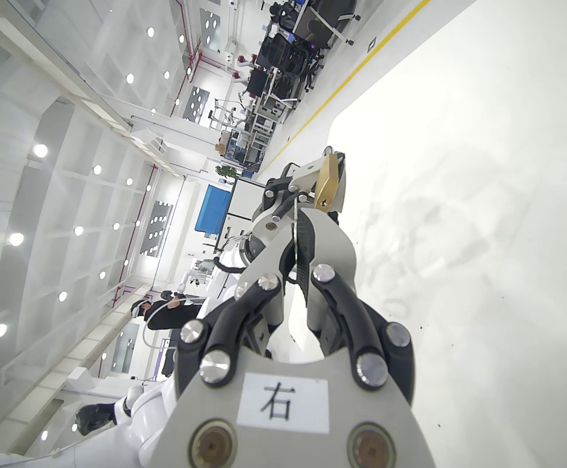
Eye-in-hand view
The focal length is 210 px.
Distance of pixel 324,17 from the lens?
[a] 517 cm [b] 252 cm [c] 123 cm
b

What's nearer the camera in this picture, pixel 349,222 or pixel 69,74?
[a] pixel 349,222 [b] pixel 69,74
a

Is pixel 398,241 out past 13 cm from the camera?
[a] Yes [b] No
a

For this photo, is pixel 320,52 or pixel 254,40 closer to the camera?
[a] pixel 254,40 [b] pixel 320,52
b

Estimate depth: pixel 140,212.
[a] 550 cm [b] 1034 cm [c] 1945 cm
a

